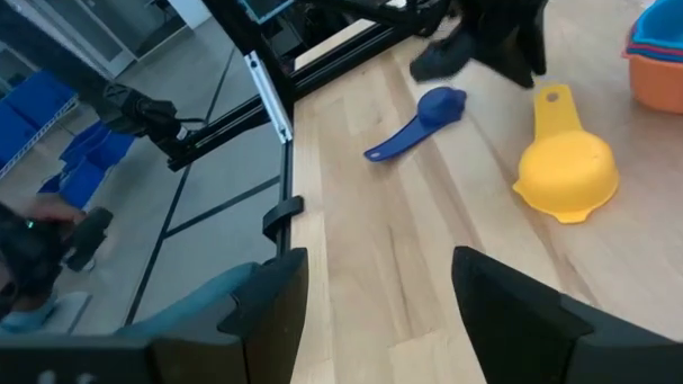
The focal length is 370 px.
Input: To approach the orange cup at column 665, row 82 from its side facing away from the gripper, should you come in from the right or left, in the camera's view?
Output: right
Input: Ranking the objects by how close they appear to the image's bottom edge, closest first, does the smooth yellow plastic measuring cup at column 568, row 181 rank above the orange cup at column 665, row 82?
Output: yes
